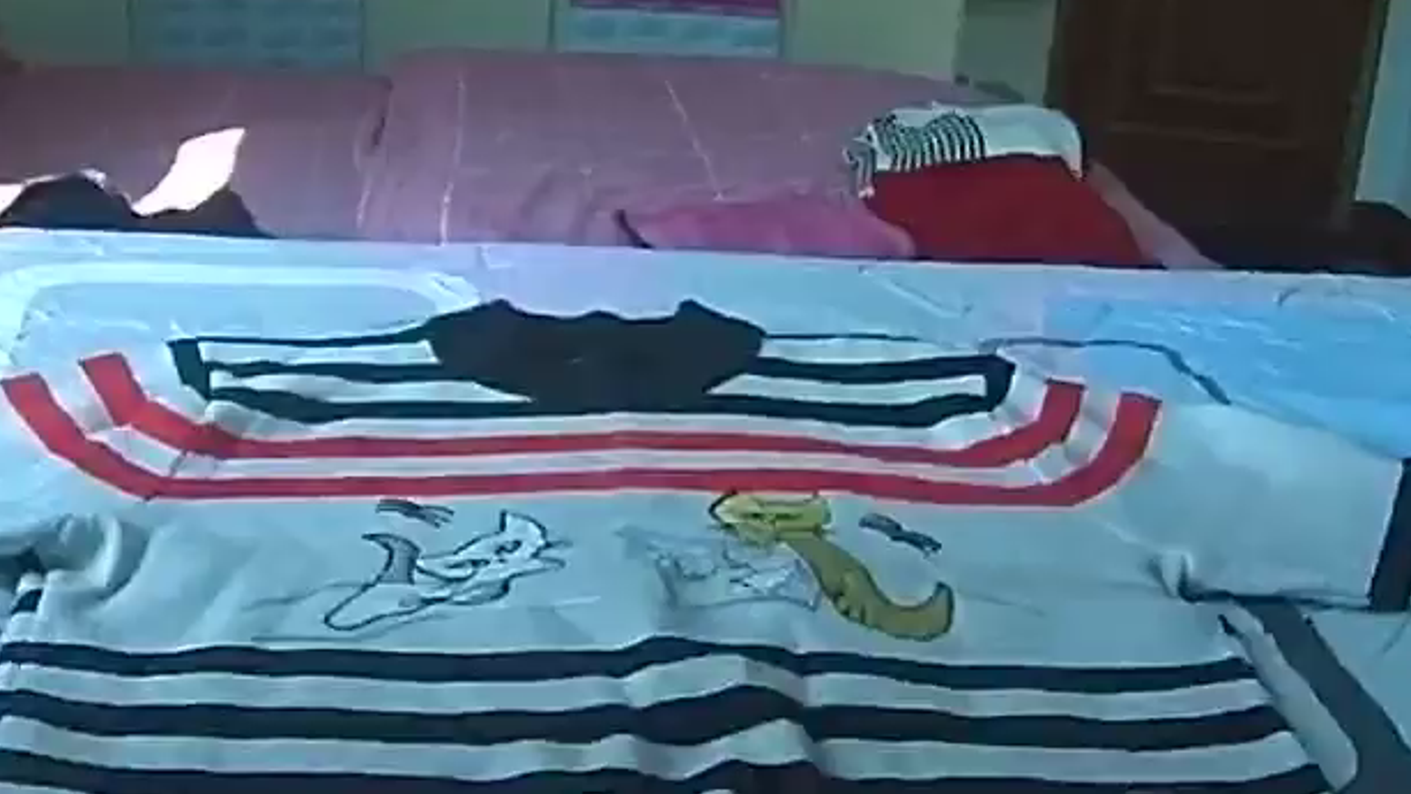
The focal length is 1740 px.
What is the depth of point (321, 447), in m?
0.736
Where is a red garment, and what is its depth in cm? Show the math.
Pixel: (1018, 208)
Endpoints: (868, 203), (1117, 213)
Size in the image = √((1117 - 868)² + (213 - 203)²) = 249 px
True size ≈ 27.5 cm
Distance from the camera = focal length × true size / size in the image = 1740 × 27.5 / 249 = 192.2 cm
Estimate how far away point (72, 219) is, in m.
1.676
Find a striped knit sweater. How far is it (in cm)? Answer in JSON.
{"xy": [546, 779], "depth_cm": 52.9}
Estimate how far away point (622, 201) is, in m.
1.845
